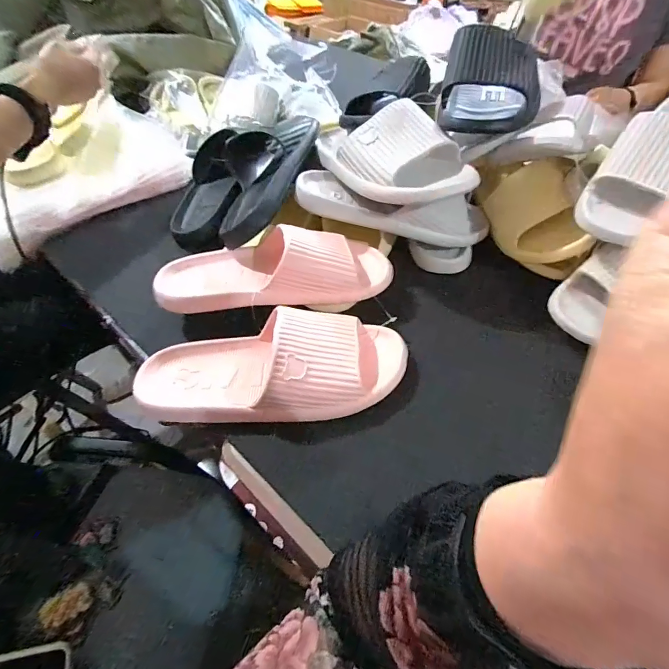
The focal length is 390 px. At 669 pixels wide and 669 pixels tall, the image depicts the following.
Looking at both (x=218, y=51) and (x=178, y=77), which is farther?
(x=218, y=51)

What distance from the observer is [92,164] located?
0.64 metres

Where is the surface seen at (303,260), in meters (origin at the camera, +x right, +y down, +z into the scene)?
(-0.030, -0.079, 0.407)

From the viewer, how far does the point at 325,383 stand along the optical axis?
355mm

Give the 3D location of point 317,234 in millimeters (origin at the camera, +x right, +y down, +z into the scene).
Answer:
(-16, -114, 433)

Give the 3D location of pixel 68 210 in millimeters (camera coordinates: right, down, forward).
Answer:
(-385, -185, 604)

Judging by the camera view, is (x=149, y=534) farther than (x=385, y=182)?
Yes

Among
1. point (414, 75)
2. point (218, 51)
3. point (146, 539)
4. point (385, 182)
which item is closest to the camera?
point (385, 182)

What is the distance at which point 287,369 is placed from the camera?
352 mm

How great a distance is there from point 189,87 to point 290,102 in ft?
0.69

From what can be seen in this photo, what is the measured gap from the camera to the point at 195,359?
0.42 meters

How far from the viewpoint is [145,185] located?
66.5 centimetres

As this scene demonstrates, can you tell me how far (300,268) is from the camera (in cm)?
41.0

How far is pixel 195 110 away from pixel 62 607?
86.4 cm

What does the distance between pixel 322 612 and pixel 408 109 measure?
466 millimetres

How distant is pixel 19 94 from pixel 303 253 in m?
0.41

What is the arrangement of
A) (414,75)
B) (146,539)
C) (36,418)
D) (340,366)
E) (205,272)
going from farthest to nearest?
(36,418) → (146,539) → (414,75) → (205,272) → (340,366)

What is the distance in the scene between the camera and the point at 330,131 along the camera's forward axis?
0.59m

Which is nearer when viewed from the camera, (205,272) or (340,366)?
(340,366)

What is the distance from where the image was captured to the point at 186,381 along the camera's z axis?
0.40 m

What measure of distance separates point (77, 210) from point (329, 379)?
0.51 metres

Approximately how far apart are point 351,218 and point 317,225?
0.07 meters

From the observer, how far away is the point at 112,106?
2.434 ft
